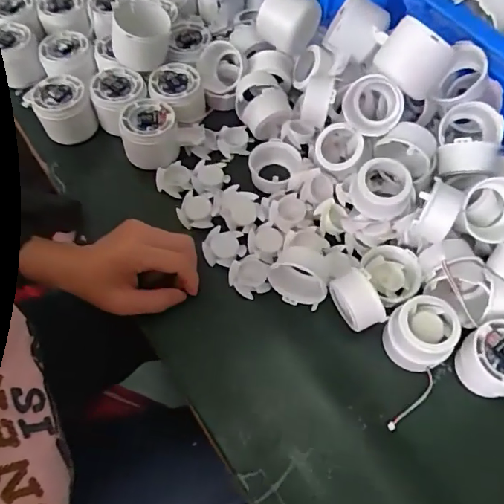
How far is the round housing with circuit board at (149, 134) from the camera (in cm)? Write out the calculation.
Endpoints: (149, 98), (149, 170)
True size ≈ 7.5 cm
Apparent size = 170 - 98 = 72 px
Focal length ≈ 460 px
Depth = focal length × true size / apparent size = 460 × 7.5 / 72 = 47.9 cm
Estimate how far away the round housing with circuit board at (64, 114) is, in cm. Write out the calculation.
Endpoints: (44, 78), (86, 141)
True size ≈ 8.0 cm
Apparent size = √((86 - 44)² + (141 - 78)²) = 76 px
Depth = focal length × true size / apparent size = 460 × 8.0 / 76 = 48.4 cm
